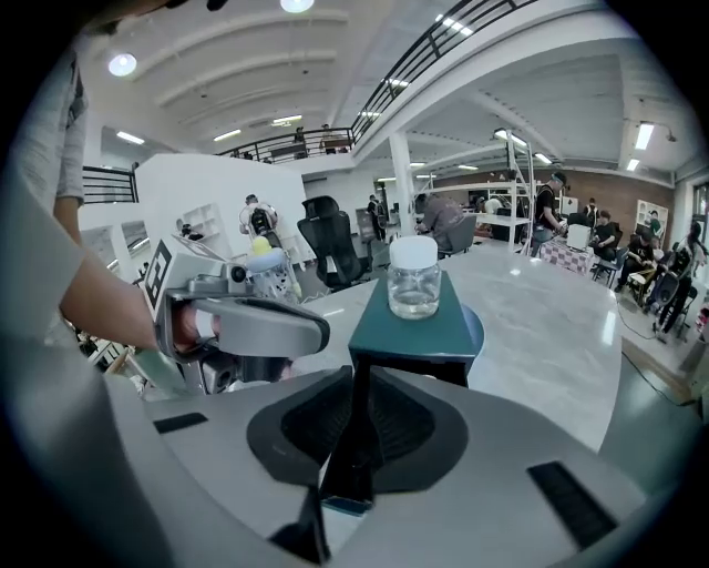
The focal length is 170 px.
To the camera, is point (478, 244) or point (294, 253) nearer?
point (478, 244)

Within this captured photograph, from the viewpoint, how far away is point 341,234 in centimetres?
138.0

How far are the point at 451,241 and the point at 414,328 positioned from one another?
1795mm

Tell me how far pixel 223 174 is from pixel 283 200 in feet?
4.538

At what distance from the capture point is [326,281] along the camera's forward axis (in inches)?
63.03

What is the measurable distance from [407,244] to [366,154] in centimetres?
466.4

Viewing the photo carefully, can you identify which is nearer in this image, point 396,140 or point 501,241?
point 501,241

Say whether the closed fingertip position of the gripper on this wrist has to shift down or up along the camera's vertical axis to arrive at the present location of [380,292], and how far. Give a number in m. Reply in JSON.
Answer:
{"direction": "up", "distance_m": 0.039}

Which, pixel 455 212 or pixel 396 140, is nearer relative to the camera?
pixel 455 212

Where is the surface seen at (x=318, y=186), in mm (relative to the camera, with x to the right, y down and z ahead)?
(-1309, -3151, 4849)

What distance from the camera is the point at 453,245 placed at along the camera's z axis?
168.5 centimetres

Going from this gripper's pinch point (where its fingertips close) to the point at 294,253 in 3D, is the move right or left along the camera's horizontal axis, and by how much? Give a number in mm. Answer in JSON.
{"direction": "left", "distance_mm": 1368}

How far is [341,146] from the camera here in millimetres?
4211

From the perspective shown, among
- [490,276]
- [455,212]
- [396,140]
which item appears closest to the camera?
[490,276]

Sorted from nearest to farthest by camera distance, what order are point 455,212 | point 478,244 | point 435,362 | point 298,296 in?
point 435,362
point 298,296
point 455,212
point 478,244

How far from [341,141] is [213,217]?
413.0 centimetres

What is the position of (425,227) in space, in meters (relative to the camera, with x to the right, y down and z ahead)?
(0.863, -0.738, 2.021)

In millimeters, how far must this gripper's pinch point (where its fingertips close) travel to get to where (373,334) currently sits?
119

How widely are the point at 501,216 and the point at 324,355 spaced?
106.66 inches

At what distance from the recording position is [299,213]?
3323 millimetres

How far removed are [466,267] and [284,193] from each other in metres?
3.693

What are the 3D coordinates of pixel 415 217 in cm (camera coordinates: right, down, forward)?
(121.0, -143.0, 333.0)

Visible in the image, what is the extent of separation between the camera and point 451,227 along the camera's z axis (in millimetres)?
1612

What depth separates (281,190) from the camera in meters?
3.048

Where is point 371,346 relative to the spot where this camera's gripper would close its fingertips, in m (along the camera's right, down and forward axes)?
(0.023, 0.024, 0.095)

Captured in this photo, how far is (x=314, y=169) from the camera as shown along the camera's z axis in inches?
162.49

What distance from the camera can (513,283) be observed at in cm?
43.5
